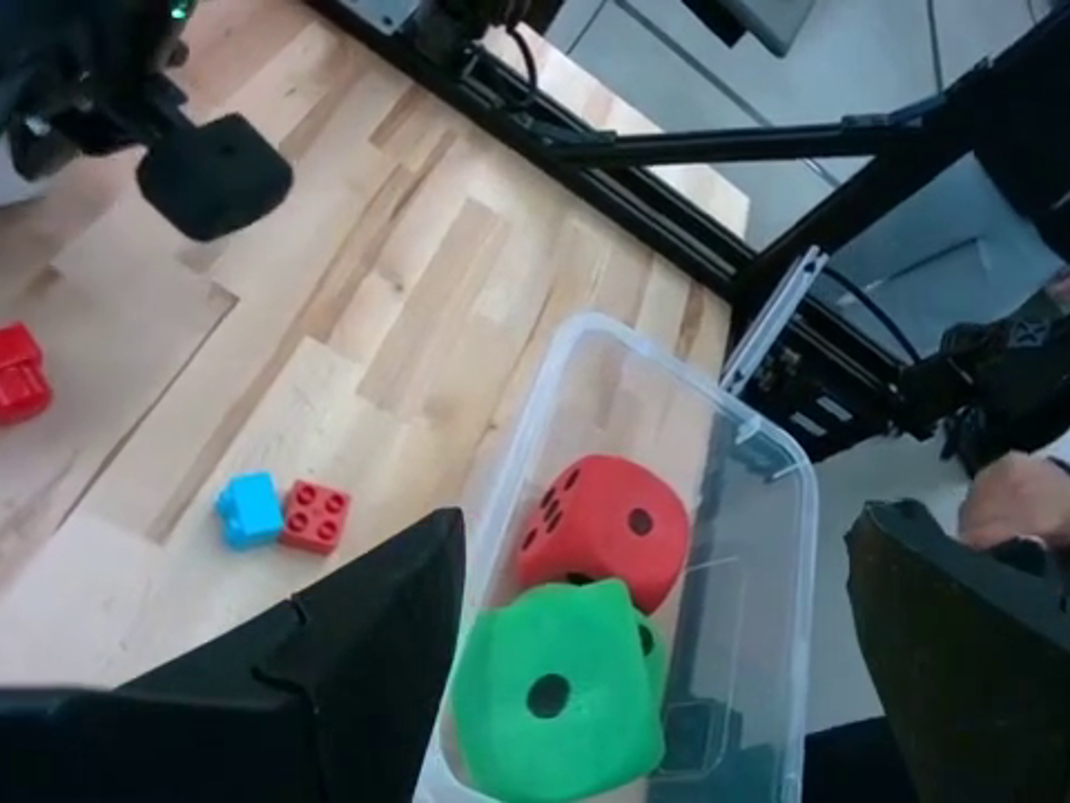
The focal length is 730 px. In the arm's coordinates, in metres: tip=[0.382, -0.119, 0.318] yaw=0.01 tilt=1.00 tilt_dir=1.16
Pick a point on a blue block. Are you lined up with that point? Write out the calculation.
Blue block: pixel (248, 502)
Where the gripper would land if lowered vertically: (244, 735)
Gap right in the picture ≈ -0.027 m
Gap up in the picture ≈ 0.105 m
Picture right, in the arm's axes = (cos(yaw), sin(yaw)) = (cos(0.01), sin(0.01)) = (1.000, 0.010)
Picture up, in the arm's axes = (-sin(yaw), cos(yaw)) = (-0.010, 1.000)
Move = gap right · picture right + gap up · picture up = -0.027 · (1.000, 0.010) + 0.105 · (-0.010, 1.000) = (-0.028, 0.105) m
New position = tip + move = (0.382, -0.119) + (-0.028, 0.105) = (0.354, -0.014) m
Distance to move = √((-0.028)² + 0.105²) = 0.109 m
Lined up (within 0.02 m)? 0.109 ≥ 0.02, so no
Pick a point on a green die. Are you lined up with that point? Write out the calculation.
Green die: pixel (553, 681)
Where the gripper would land if lowered vertically: (244, 735)
Gap right in the picture ≈ 0.090 m
Gap up in the picture ≈ 0.014 m
Picture right, in the arm's axes = (cos(yaw), sin(yaw)) = (cos(0.01), sin(0.01)) = (1.000, 0.010)
Picture up, in the arm's axes = (-sin(yaw), cos(yaw)) = (-0.010, 1.000)
Move = gap right · picture right + gap up · picture up = 0.090 · (1.000, 0.010) + 0.014 · (-0.010, 1.000) = (0.090, 0.015) m
New position = tip + move = (0.382, -0.119) + (0.090, 0.015) = (0.472, -0.104) m
Distance to move = √(0.090² + 0.015²) = 0.091 m
Lined up (within 0.02 m)? 0.091 ≥ 0.02, so no
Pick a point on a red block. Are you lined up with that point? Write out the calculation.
Red block: pixel (609, 523)
Where the gripper would land if lowered vertically: (244, 735)
Gap right in the picture ≈ 0.166 m
Gap up in the picture ≈ 0.121 m
Picture right, in the arm's axes = (cos(yaw), sin(yaw)) = (cos(0.01), sin(0.01)) = (1.000, 0.010)
Picture up, in the arm's axes = (-sin(yaw), cos(yaw)) = (-0.010, 1.000)
Move = gap right · picture right + gap up · picture up = 0.166 · (1.000, 0.010) + 0.121 · (-0.010, 1.000) = (0.165, 0.123) m
New position = tip + move = (0.382, -0.119) + (0.165, 0.123) = (0.547, 0.004) m
Distance to move = √(0.165² + 0.123²) = 0.206 m
Lined up (within 0.02 m)? 0.206 ≥ 0.02, so no
